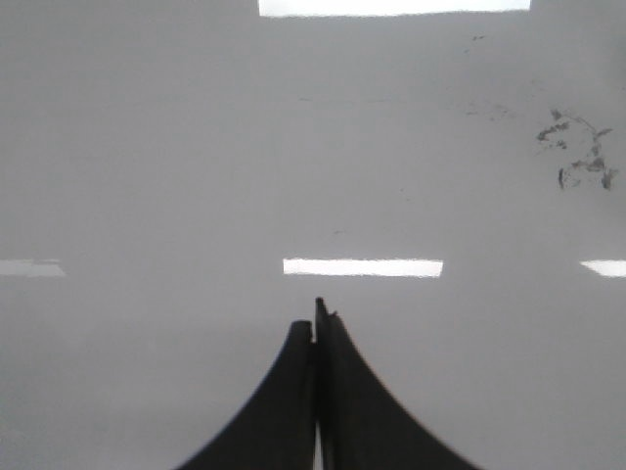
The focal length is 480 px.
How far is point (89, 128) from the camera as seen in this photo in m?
0.359

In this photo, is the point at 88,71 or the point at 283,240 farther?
the point at 88,71

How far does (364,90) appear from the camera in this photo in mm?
357

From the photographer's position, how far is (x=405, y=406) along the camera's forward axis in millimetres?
318

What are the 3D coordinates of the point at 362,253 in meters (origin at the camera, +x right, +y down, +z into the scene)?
(0.037, 0.021, 0.338)

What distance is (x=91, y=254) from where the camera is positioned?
13.55 inches

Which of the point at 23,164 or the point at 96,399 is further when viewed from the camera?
the point at 23,164

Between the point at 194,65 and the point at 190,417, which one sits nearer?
the point at 190,417

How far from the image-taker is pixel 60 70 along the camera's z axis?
366 mm

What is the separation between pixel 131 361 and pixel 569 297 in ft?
0.984

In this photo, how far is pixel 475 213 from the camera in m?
0.339

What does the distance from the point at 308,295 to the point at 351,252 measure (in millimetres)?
43

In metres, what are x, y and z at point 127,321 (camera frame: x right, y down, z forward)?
(-0.126, 0.068, 0.336)

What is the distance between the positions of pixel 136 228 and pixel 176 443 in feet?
0.486

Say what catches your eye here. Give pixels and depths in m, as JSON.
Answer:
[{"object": "board", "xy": [147, 147], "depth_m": 0.355}]

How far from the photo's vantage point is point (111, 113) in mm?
360

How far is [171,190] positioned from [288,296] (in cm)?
11.4

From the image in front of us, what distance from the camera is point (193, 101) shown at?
1.180 ft
